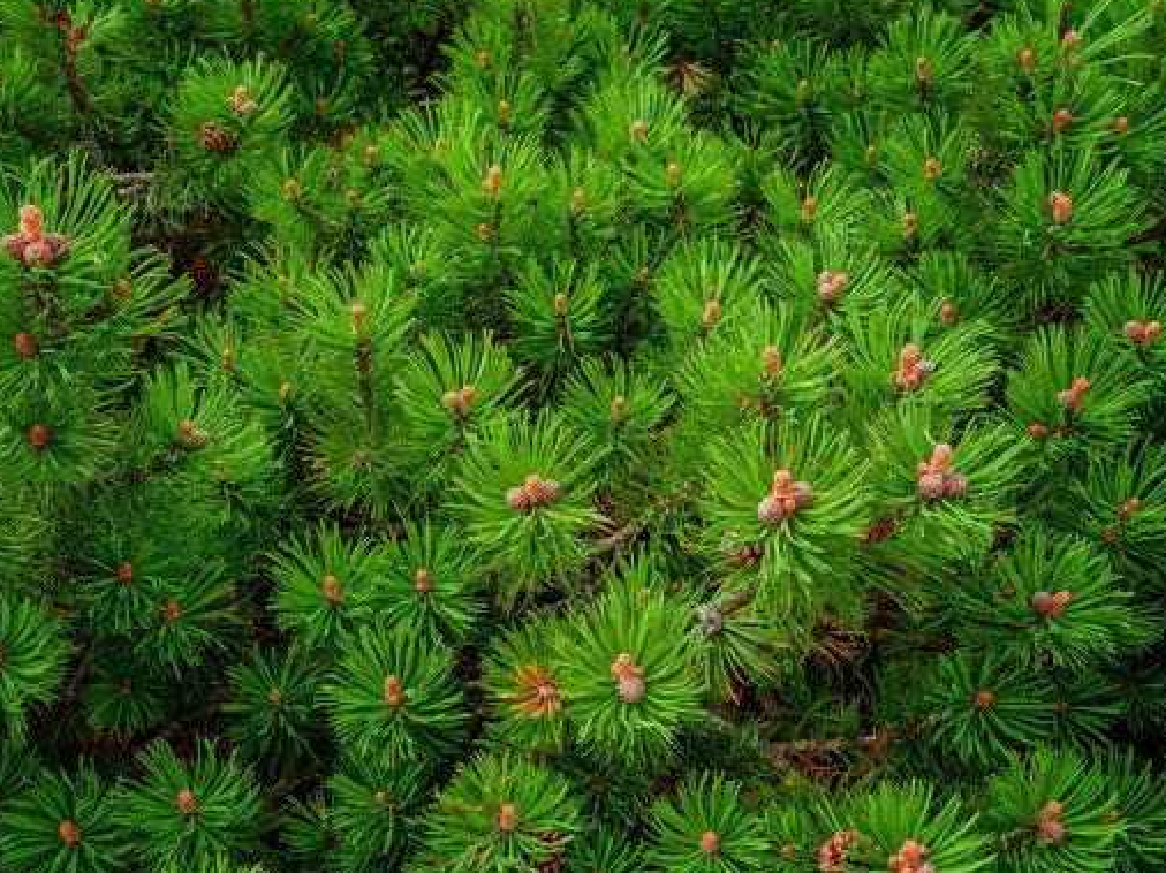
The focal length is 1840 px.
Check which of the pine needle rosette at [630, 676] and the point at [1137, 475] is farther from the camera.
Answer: the point at [1137, 475]
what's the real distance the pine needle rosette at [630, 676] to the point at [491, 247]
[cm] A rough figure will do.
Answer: about 30cm
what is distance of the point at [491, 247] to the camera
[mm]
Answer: about 1079mm
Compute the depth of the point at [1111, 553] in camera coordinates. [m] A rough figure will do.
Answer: about 1.05m
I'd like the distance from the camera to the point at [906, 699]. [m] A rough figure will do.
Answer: about 1.05m
